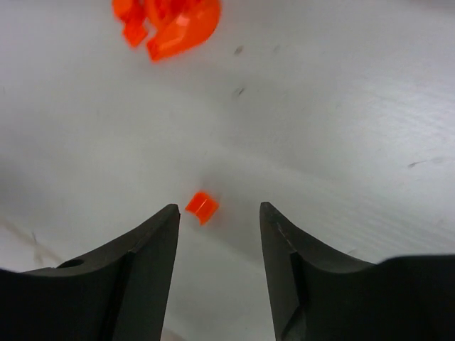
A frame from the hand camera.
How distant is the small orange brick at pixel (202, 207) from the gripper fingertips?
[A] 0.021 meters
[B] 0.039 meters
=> B
